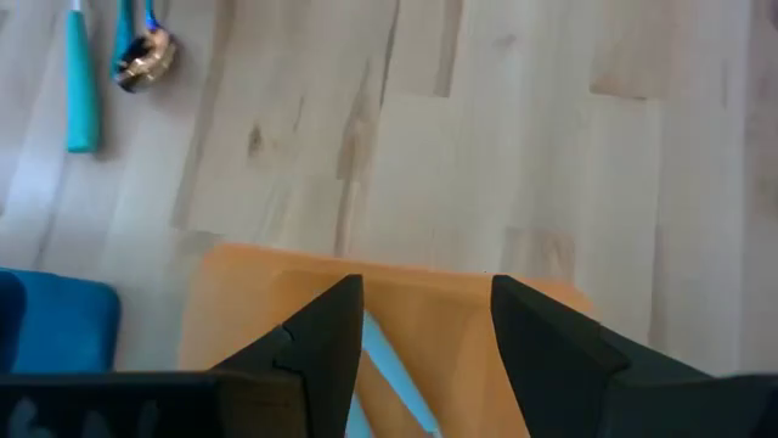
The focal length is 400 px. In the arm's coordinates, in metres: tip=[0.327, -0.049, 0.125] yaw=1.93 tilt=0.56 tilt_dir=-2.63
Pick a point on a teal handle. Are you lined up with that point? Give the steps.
Teal handle: pixel (82, 85)
Spot straight below the gripper: (431, 299)
Offset right in the picture ~ -0.245 m
Offset up in the picture ~ 0.151 m
Picture right, in the arm's axes = (cos(yaw), sin(yaw)) = (cos(1.93), sin(1.93)) = (-0.352, 0.936)
Picture up, in the arm's axes = (-sin(yaw), cos(yaw)) = (-0.936, -0.352)
Move = offset right * picture right + offset up * picture up = -0.245 * (-0.352, 0.936) + 0.151 * (-0.936, -0.352) = (-0.055, -0.282) m
Goal = tip + move = (0.327, -0.049) + (-0.055, -0.282) = (0.272, -0.331) m
Length of the move = sqrt((-0.055)**2 + (-0.282)**2) = 0.287 m
Lined up (within 0.02 m)? 0.287 >= 0.02, so no
